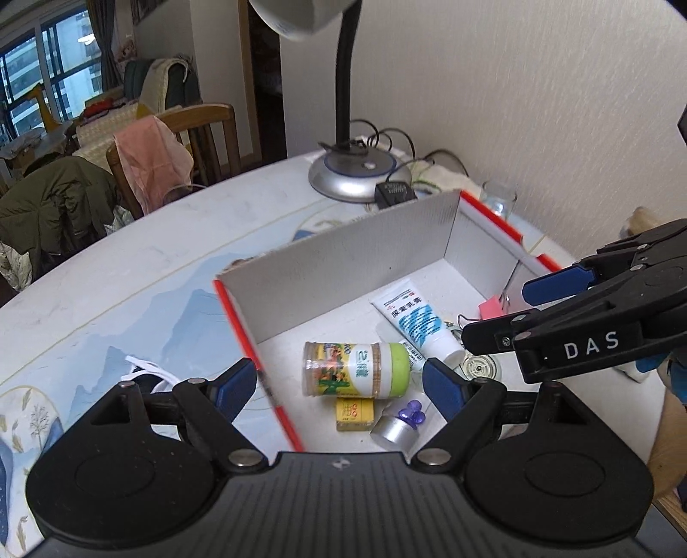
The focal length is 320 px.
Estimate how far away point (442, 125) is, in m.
0.601
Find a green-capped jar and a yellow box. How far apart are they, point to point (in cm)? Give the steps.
Green-capped jar: pixel (357, 370), depth ≈ 23.5 cm
Yellow box: pixel (354, 413), depth ≈ 25.2 cm
Offset across the image ≈ 4.3 cm
Depth offset = 25.2 - 23.5 = 1.7 cm
Distance = √(offset across the image² + depth offset²) = √(4.3² + 1.7²) = 4.6 cm
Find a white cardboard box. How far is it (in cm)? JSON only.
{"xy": [344, 266], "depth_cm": 32.8}
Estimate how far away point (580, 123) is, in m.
0.367
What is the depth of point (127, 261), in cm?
42.1
